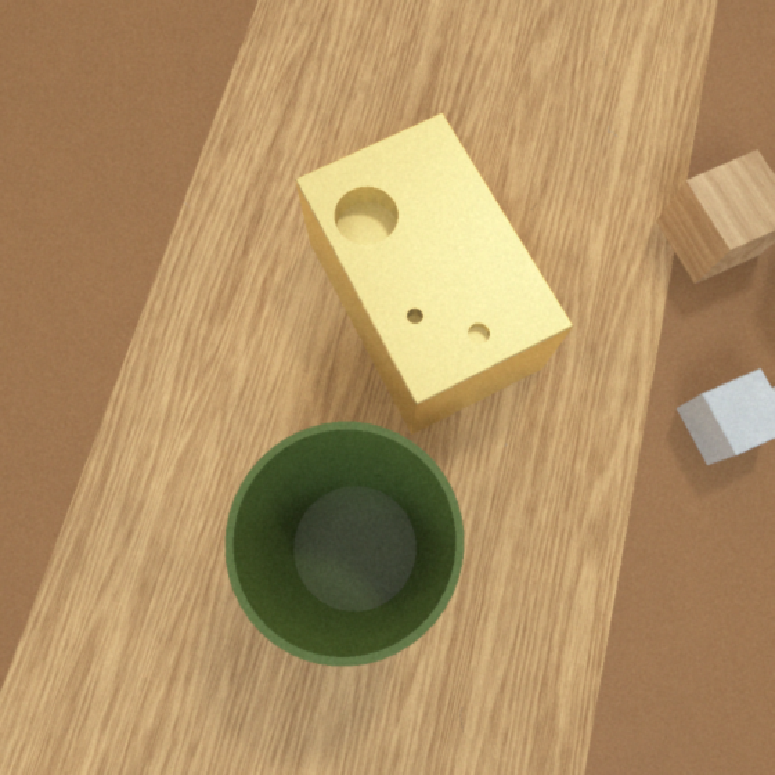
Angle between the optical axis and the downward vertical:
15°
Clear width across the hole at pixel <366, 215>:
24 mm
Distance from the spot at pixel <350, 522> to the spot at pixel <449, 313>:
93 mm
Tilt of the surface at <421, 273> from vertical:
90°
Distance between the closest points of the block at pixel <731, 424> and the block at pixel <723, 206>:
47 mm
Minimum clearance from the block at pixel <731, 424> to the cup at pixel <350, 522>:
115 mm
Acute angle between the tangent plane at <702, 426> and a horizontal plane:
90°
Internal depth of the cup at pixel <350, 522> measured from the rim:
67 mm
